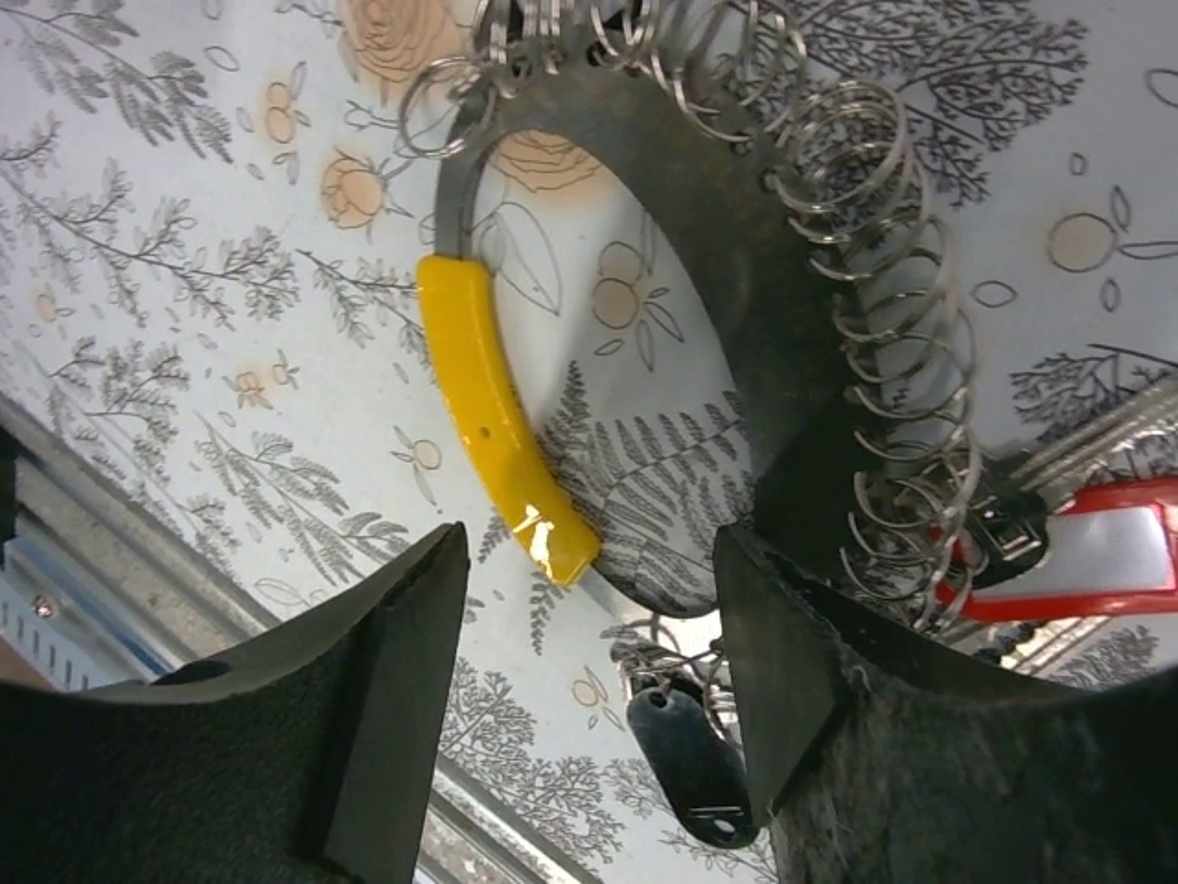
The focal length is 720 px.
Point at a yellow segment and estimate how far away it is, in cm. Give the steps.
Location: (562, 544)
Edges: (432, 256), (568, 584)
Size in pixels = √((568 − 432)² + (584 − 256)²) = 355 px
Actual size ≈ 8.1 cm
Depth = focal length × actual size ÷ size in pixels = 720 × 8.1 ÷ 355 = 16.4 cm
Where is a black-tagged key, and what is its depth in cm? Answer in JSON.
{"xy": [696, 768], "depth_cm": 17.3}
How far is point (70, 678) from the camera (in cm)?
31.4
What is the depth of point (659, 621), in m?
0.169
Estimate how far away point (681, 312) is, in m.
0.143
